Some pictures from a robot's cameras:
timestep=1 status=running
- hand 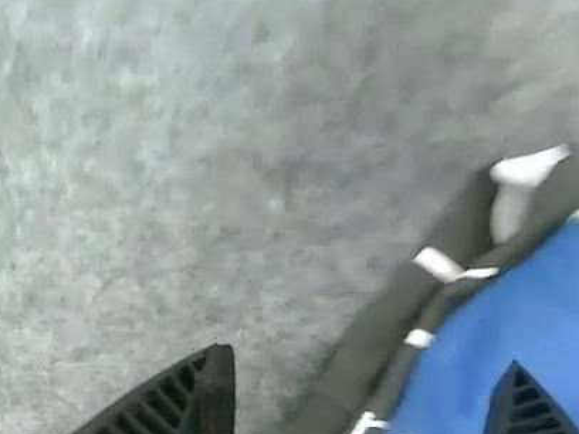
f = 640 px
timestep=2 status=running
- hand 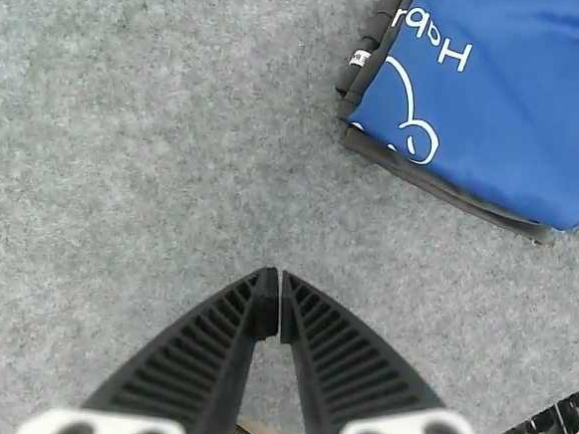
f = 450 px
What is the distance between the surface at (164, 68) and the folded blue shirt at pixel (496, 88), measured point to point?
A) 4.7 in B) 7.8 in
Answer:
B
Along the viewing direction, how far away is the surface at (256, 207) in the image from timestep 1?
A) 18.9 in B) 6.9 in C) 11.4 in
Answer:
B
